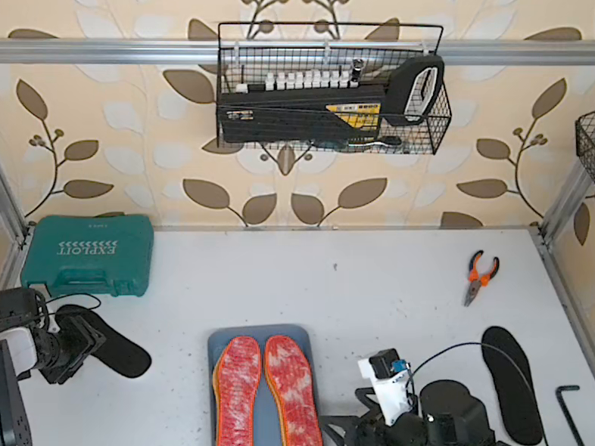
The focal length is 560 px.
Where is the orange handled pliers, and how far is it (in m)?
(476, 279), 1.131 m
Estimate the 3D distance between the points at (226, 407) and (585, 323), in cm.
75.7
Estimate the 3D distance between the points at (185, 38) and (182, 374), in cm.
57.9
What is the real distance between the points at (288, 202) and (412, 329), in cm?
37.9
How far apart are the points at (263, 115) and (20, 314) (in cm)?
46.9
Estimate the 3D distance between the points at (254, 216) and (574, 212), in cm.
68.7
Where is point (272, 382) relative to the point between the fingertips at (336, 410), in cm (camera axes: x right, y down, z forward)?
-8.6, -1.4, 15.6
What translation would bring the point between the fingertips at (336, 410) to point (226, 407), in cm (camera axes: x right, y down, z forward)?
-16.5, 2.2, 11.9
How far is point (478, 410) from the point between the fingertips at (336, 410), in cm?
24.0
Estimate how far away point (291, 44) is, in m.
0.921
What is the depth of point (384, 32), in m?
0.921
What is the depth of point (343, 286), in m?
1.121
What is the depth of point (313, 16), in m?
0.902
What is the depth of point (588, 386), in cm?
100.8
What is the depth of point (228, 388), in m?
0.950
